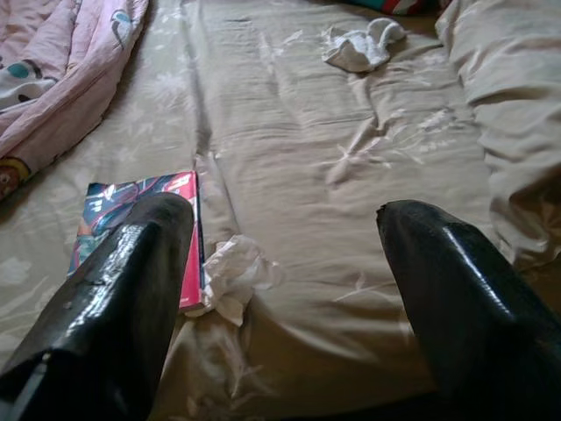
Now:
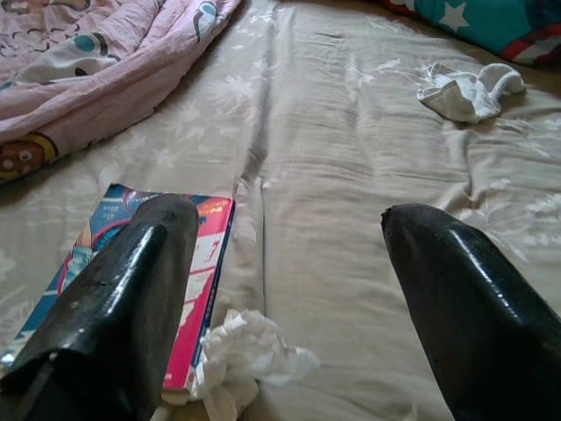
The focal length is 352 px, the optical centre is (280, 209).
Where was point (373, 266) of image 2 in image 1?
[315, 193]
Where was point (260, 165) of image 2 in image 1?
[209, 141]
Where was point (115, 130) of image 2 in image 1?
[74, 141]
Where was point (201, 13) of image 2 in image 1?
[117, 22]
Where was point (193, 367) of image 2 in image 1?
[202, 289]
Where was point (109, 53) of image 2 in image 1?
[44, 76]
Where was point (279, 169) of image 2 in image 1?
[224, 141]
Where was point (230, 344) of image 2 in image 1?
[226, 262]
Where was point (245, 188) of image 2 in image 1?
[202, 161]
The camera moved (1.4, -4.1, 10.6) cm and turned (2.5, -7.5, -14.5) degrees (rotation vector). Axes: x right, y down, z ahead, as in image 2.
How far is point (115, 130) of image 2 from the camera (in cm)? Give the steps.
Match in image 1: (74, 141)
Lens distortion: small
Corrected for the turn = (74, 141) rotated by (-2.5, 7.5, 14.5) degrees = (152, 120)
Parallax in x = 152 − 115 = 37 px
Pixels from centre = 152 − 280 = -128 px
Depth = (focal length × move right − pixels from centre × move ahead) ÷ parallax = (352 × 1.4 − (-128) × 10.6) ÷ 37 = (492.8 − (-1356.8)) ÷ 37 = 1849.6 ÷ 37 = 50.0 cm
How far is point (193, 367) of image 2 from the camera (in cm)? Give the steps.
Match in image 1: (202, 289)
Lens distortion: small
Corrected for the turn = (202, 289) rotated by (-2.5, 7.5, 14.5) degrees = (229, 287)
Parallax in y = 287 − 367 = -80 px
Pixels from centre = 287 − 209 = 78 px
Depth = (focal length × move down − pixels from centre × move ahead) ÷ parallax = (352 × (-4.1) − 78 × 10.6) ÷ (-80) = (-1443.2 − 826.8) ÷ (-80) = -2270 ÷ (-80) = 28.4 cm
